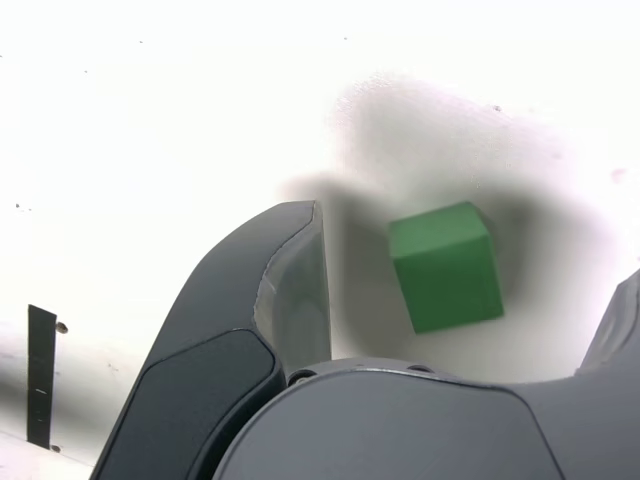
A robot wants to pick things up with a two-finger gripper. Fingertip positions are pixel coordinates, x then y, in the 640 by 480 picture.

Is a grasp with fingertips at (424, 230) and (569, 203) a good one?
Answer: No

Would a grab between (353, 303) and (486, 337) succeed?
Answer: No

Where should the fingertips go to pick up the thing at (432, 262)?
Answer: [[377, 271], [508, 241]]

